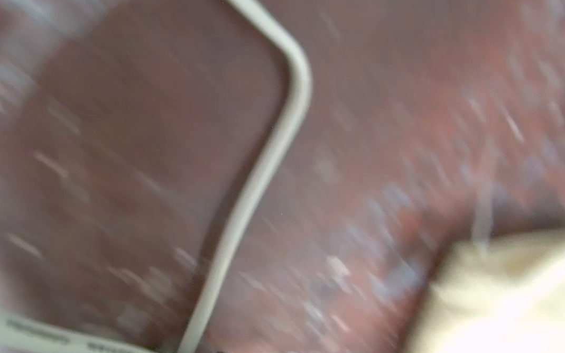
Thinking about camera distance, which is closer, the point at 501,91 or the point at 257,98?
the point at 257,98

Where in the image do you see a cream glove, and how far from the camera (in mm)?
[538, 338], 153 mm

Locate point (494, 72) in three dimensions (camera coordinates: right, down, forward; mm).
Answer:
(56, -27, 118)

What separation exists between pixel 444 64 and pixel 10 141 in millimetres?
109

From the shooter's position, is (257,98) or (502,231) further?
(502,231)

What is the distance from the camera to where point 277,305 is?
0.351 ft

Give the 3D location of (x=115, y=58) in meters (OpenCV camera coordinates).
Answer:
(-0.034, -0.023, 0.067)

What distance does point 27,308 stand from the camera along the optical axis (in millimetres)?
72

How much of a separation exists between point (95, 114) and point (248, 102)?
35mm

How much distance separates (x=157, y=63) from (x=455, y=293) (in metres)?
0.106

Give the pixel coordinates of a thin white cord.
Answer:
(298, 102)

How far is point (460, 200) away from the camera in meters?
0.129

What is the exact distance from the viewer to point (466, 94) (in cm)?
11.6

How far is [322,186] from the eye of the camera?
0.335 feet

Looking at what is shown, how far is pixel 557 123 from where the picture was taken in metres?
0.137

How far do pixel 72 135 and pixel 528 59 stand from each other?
0.126m

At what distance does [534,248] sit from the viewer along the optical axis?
0.450ft

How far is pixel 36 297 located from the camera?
0.238 feet

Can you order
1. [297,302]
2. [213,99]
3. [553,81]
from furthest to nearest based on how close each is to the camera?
1. [553,81]
2. [297,302]
3. [213,99]
